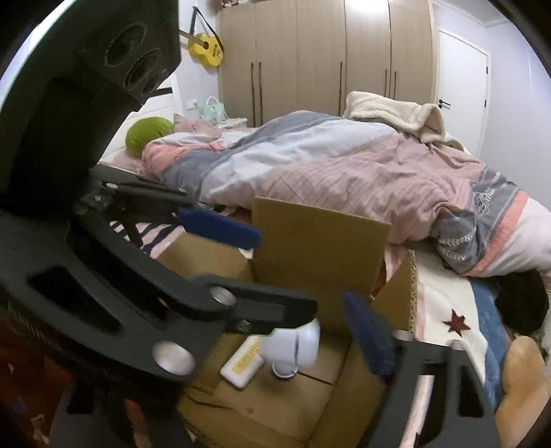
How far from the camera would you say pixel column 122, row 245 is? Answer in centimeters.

5.3 cm

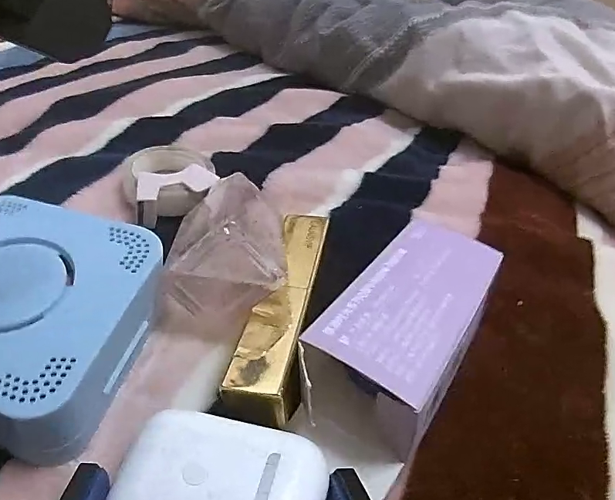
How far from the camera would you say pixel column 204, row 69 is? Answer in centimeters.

39.6 cm

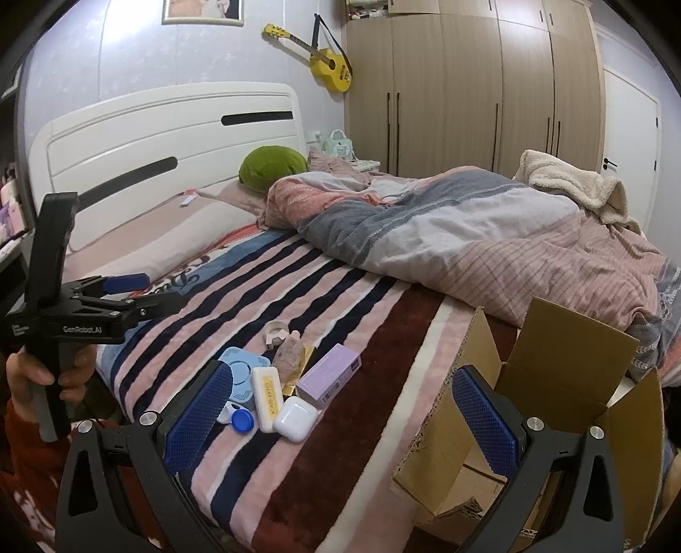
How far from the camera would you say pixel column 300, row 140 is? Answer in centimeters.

141.8 cm

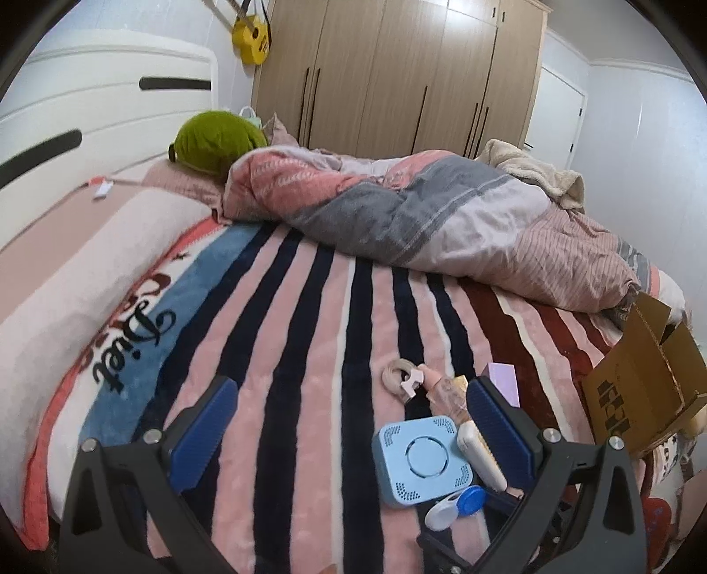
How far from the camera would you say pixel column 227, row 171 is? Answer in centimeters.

51.7 cm

